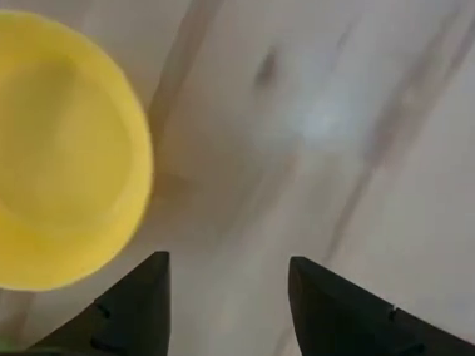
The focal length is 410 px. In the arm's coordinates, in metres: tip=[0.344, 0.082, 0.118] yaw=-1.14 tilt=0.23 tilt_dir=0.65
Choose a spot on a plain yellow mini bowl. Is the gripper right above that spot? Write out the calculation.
Plain yellow mini bowl: pixel (14, 148)
Going straight down, the gripper lands at: (227, 211)
Offset right in the image ≈ -0.116 m
Offset up in the image ≈ 0.035 m
Image right, in the arm's axes = (cos(yaw), sin(yaw)) = (cos(-1.14), sin(-1.14)) = (0.418, -0.909)
Image up, in the arm's axes = (-sin(yaw), cos(yaw)) = (0.909, 0.418)
Move = offset right × image right + offset up × image up = -0.116 × (0.418, -0.909) + 0.035 × (0.909, 0.418) = (-0.017, 0.120) m
New position = tip + move = (0.344, 0.082) + (-0.017, 0.120) = (0.327, 0.202) m
Distance to move = √((-0.017)² + 0.120²) = 0.121 m
Lined up (within 0.02 m)? 0.121 ≥ 0.02, so no
